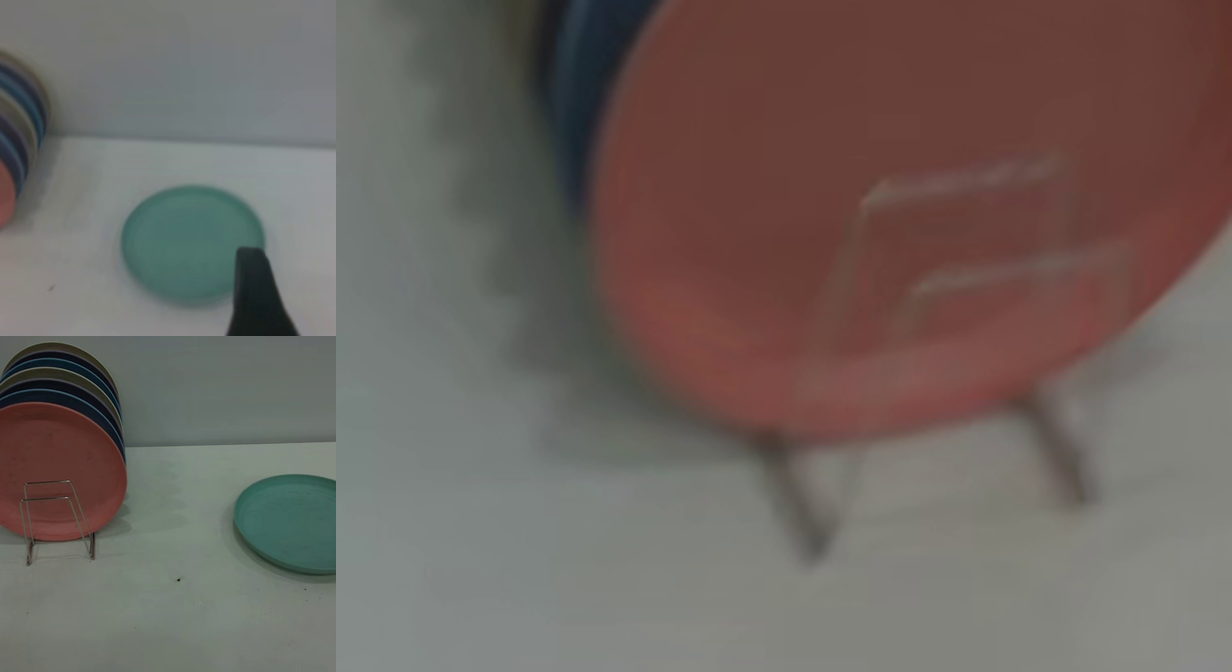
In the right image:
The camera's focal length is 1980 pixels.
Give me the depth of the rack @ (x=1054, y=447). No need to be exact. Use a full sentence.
Along the camera's viewing axis, the rack @ (x=1054, y=447) is 24 inches out.

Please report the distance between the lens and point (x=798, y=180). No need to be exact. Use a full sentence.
Point (x=798, y=180) has a depth from the camera of 22 inches.

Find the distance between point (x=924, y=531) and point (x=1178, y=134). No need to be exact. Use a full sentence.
Between point (x=924, y=531) and point (x=1178, y=134), the distance is 5 inches.

